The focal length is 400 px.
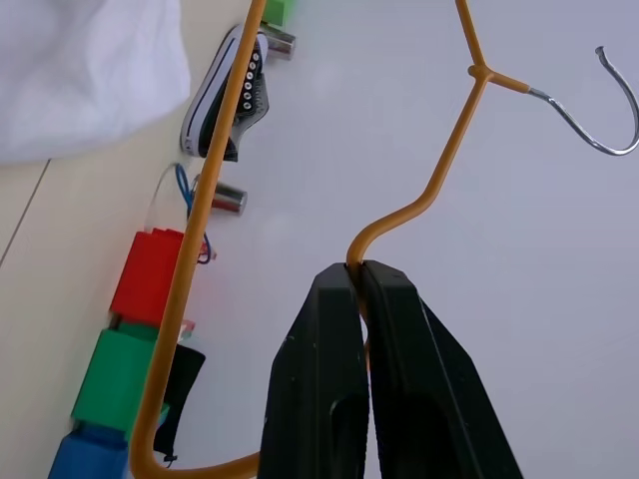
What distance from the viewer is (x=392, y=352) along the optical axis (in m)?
0.065

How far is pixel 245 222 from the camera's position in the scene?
0.703 metres

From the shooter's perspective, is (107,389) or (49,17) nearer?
(49,17)

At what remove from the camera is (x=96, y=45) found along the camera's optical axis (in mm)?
241

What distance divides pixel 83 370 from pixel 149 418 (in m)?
0.458

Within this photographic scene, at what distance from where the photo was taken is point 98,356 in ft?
1.526

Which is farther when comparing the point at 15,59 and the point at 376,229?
the point at 15,59

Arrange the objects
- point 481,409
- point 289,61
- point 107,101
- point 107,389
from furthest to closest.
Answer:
point 289,61, point 107,389, point 107,101, point 481,409

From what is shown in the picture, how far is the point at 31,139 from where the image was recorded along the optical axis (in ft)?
0.697

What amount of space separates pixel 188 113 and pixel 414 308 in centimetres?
53.6

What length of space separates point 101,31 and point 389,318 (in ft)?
0.867

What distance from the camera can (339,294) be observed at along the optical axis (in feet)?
0.248

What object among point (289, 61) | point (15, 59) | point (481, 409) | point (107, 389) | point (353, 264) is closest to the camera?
point (481, 409)

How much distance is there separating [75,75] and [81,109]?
0.021 meters

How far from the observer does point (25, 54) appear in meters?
0.193

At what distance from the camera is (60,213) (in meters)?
0.304

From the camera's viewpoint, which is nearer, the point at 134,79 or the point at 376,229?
the point at 376,229

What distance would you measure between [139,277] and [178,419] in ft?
0.906

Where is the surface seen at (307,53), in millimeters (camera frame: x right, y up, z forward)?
(-17, 373, 788)

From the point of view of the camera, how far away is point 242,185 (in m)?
0.716

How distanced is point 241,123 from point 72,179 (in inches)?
13.07

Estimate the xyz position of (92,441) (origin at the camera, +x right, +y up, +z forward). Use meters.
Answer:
(-0.262, -0.237, 0.457)

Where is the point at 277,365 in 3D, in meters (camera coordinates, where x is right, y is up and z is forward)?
(-0.006, -0.021, 0.067)
